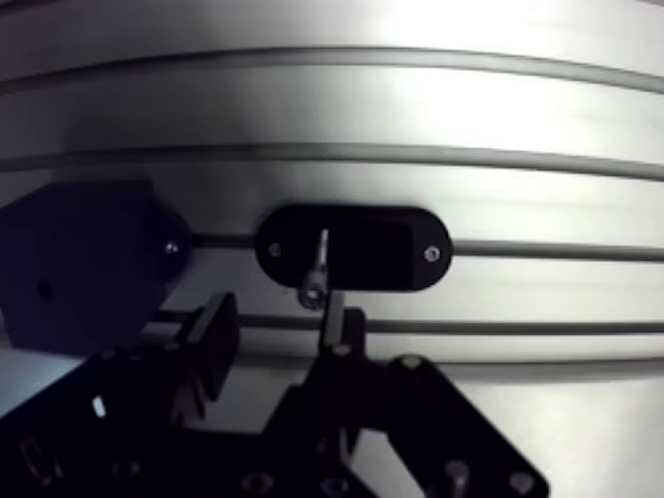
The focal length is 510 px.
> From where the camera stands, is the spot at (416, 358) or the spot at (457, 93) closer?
the spot at (416, 358)
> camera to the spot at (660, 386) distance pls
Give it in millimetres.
approximately 274mm
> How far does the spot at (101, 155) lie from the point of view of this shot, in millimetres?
approximately 272mm
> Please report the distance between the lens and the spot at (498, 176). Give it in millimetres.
approximately 251mm
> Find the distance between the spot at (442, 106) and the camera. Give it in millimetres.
approximately 242mm
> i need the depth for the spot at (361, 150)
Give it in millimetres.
approximately 260mm
